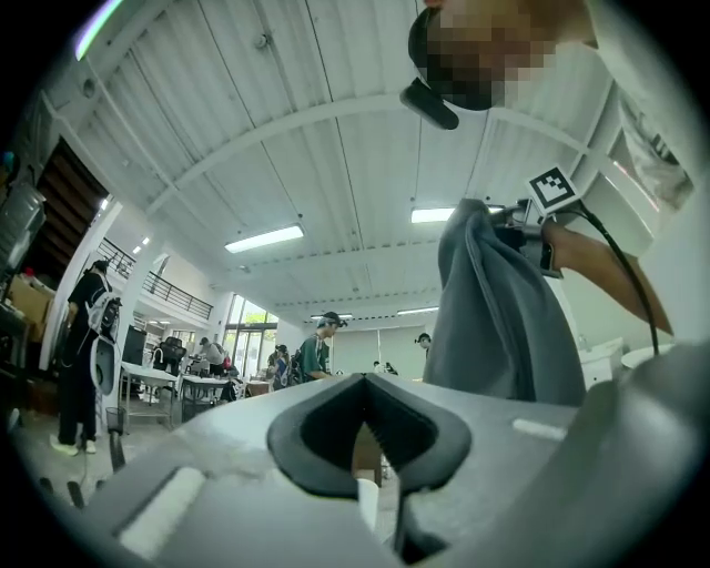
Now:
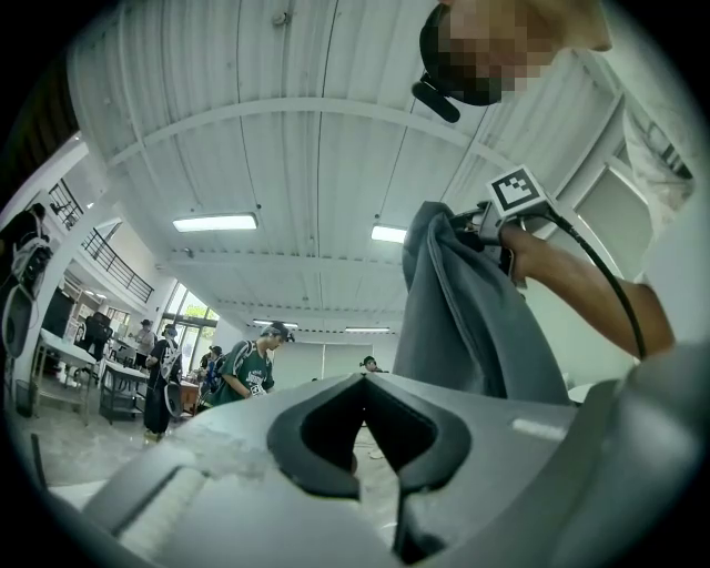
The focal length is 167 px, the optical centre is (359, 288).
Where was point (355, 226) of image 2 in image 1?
[393, 213]
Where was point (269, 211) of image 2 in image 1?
[310, 217]
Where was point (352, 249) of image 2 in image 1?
[393, 235]
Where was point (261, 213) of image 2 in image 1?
[303, 221]
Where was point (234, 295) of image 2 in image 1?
[290, 297]
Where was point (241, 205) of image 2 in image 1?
[284, 218]
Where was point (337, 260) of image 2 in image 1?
[381, 248]
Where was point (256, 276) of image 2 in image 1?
[308, 277]
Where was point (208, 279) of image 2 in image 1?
[264, 287]
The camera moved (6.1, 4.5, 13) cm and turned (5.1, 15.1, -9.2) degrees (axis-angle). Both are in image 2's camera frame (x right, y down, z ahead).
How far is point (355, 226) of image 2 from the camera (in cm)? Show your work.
In image 1: (393, 213)
Lens distortion: small
Corrected for the turn = (393, 213) rotated by (-5.1, -15.1, 9.2) degrees = (358, 234)
Parallax in y = 234 - 226 = 8 px, too small to triangulate
Depth by eye: about 196.5 cm
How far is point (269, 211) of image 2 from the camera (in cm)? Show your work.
In image 1: (310, 217)
Lens distortion: too large to triangulate
Depth by eye: about 168.7 cm
